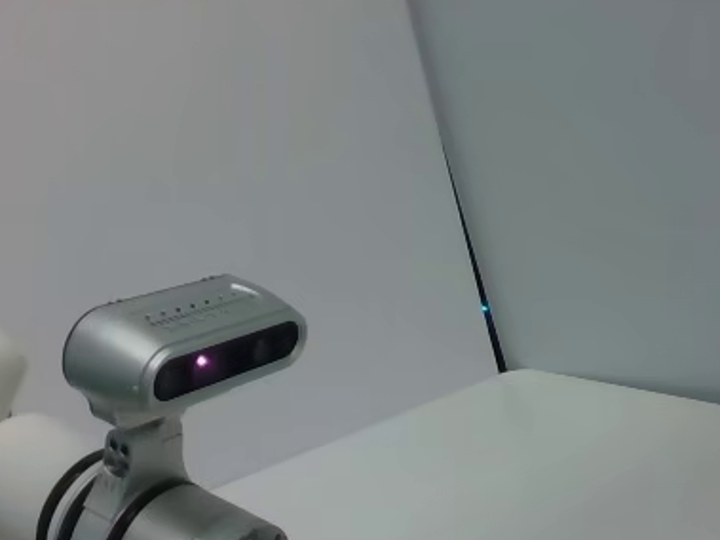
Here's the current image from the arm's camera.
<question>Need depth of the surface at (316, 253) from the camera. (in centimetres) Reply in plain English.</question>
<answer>The estimated depth of the surface at (316, 253) from the camera is 95.8 centimetres.</answer>
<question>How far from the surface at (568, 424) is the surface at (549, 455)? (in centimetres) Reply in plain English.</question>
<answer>As the crow flies, the surface at (549, 455) to the surface at (568, 424) is 5.9 centimetres.</answer>
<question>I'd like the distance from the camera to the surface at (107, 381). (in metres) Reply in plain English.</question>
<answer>The range from the camera to the surface at (107, 381) is 0.426 metres.</answer>
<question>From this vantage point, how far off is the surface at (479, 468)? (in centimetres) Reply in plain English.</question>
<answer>The surface at (479, 468) appears at a camera distance of 79.9 centimetres.</answer>
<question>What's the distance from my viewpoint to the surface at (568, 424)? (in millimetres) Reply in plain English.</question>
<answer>The distance from the camera to the surface at (568, 424) is 839 millimetres.</answer>
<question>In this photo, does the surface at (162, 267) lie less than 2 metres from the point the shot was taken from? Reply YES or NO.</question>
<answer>YES.</answer>
